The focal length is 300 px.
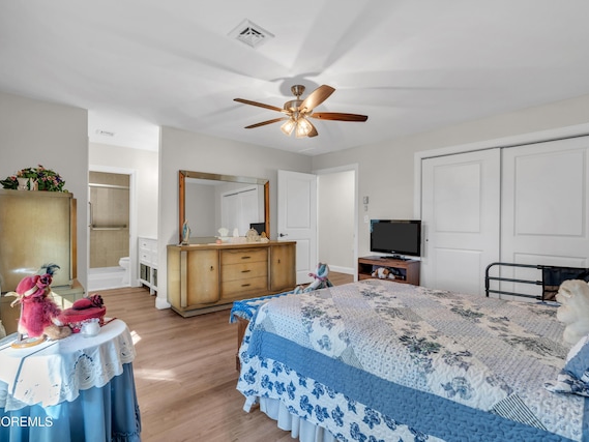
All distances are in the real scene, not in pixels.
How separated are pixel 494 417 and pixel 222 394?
1698 mm

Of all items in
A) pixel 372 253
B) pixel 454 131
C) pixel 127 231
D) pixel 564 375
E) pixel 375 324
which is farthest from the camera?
pixel 127 231

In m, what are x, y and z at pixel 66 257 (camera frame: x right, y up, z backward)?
(-1.88, -0.30, -2.38)

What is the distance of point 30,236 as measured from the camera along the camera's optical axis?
2.24 m

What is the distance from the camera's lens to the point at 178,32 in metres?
1.97

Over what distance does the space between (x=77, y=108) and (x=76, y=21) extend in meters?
1.78

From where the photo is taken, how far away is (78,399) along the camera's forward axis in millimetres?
1323

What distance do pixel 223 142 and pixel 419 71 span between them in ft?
9.60

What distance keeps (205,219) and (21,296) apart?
3.05 m

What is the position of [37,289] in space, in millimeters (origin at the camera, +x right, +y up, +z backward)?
(-1196, -318, -1338)

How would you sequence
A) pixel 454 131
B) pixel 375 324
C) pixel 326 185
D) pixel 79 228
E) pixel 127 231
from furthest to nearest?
pixel 326 185 → pixel 127 231 → pixel 454 131 → pixel 79 228 → pixel 375 324

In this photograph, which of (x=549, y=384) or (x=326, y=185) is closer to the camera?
(x=549, y=384)

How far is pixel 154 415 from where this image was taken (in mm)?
1862

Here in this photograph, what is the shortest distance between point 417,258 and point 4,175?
4.96m

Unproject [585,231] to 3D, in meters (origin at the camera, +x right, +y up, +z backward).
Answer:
(2.90, -0.10, -3.14)

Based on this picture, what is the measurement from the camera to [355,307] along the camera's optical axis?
73.5 inches

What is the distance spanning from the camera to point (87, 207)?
11.1 ft

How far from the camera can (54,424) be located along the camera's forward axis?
3.86ft

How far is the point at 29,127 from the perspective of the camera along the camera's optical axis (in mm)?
3019

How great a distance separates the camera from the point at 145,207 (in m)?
5.21

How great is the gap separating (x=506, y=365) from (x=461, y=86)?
8.38 feet

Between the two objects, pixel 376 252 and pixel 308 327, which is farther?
pixel 376 252
